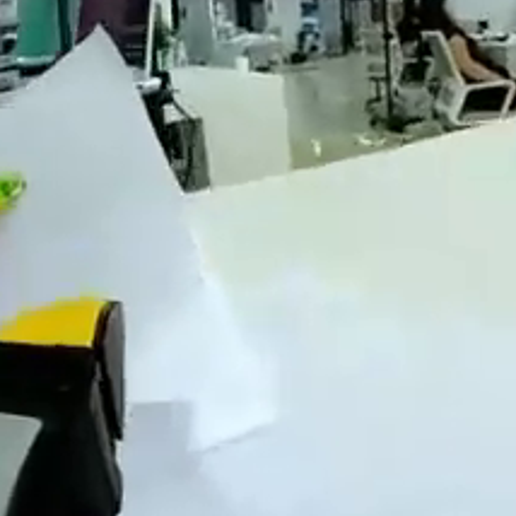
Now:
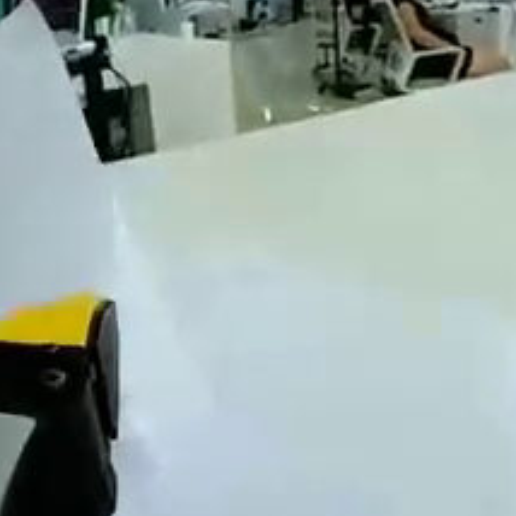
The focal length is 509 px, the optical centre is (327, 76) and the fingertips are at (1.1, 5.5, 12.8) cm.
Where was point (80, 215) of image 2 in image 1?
[155, 240]
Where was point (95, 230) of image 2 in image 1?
[168, 254]
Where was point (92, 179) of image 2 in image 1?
[169, 206]
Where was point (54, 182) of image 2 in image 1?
[129, 207]
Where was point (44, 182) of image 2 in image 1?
[119, 207]
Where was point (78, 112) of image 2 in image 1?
[157, 142]
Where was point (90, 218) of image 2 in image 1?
[164, 243]
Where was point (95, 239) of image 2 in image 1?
[167, 264]
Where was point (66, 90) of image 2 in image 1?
[145, 122]
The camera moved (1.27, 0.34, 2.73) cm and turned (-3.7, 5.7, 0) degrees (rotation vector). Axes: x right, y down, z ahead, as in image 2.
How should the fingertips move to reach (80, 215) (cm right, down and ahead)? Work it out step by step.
Same point in image 1: (155, 240)
Lens distortion: too large to triangulate
Estimated depth: about 28.4 cm
Right of the camera: about -15.5 cm
Down from the camera: about 8.8 cm
From the fingertips = (right, down, depth) - fingertips = (-15.5, 8.8, 28.4) - (1.1, 5.5, 12.8) = (-16.6, 3.3, 15.6) cm
Between the fingers? no
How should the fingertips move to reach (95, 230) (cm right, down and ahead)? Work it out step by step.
Same point in image 1: (168, 254)
Lens distortion: too large to triangulate
Estimated depth: about 28.2 cm
Right of the camera: about -14.4 cm
Down from the camera: about 9.6 cm
From the fingertips = (right, down, depth) - fingertips = (-14.4, 9.6, 28.2) - (1.1, 5.5, 12.8) = (-15.5, 4.1, 15.4) cm
Between the fingers? no
